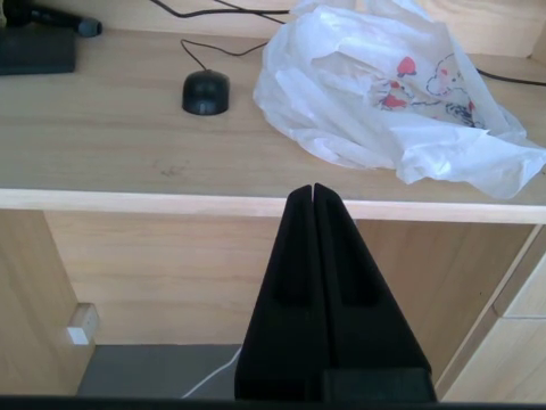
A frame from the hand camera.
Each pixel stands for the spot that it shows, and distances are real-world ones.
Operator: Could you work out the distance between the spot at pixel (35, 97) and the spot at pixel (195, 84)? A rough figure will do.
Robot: 18 cm
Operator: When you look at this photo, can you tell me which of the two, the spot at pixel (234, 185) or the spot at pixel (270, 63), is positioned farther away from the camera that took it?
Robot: The spot at pixel (270, 63)
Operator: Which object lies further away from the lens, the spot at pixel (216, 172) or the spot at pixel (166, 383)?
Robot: The spot at pixel (166, 383)
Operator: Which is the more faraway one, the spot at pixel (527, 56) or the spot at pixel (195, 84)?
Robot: The spot at pixel (527, 56)
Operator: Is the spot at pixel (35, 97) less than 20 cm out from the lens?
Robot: No
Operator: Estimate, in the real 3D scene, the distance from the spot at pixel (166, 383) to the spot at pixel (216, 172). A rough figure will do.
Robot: 108 cm
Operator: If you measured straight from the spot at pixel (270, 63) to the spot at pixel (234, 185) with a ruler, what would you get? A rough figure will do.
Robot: 16 cm
